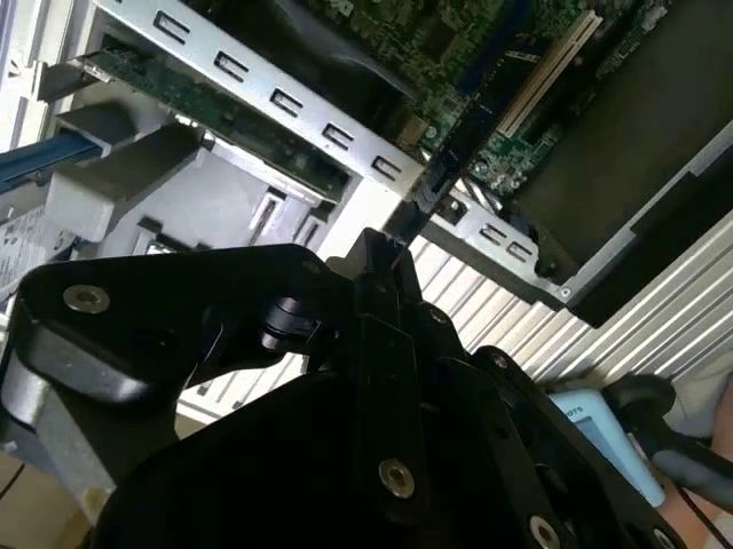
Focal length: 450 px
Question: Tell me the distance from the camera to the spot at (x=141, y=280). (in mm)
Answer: 80

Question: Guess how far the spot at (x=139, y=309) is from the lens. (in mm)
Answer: 74

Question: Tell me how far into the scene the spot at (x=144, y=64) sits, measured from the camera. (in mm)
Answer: 267

